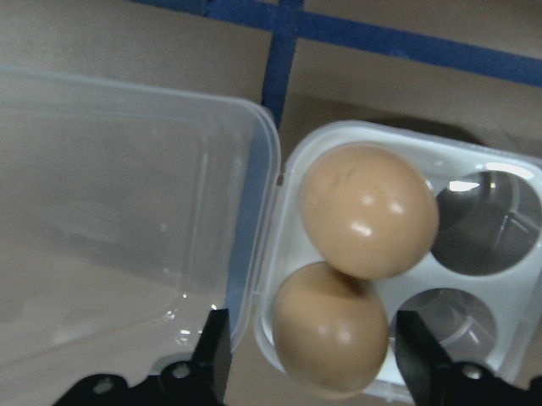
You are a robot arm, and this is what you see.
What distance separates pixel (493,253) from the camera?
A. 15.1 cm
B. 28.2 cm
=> A
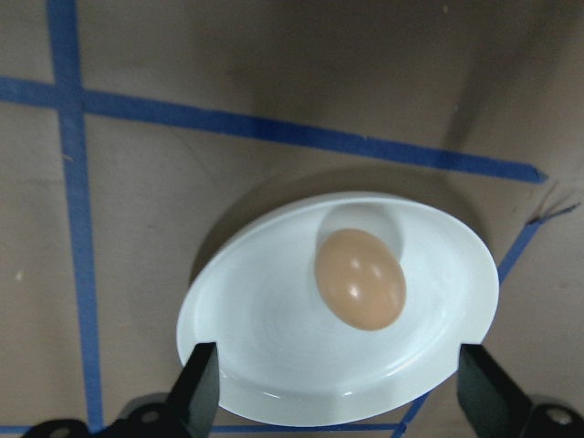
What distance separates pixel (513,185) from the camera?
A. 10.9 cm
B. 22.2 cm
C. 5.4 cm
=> B
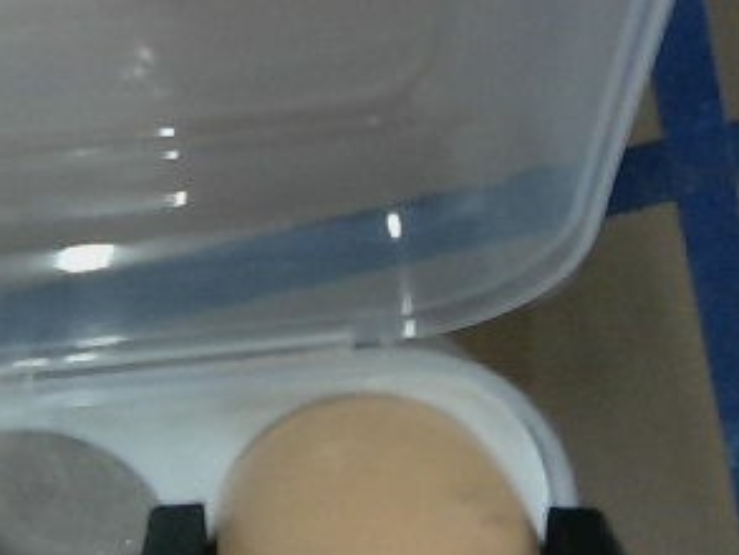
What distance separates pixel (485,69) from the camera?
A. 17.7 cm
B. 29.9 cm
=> A
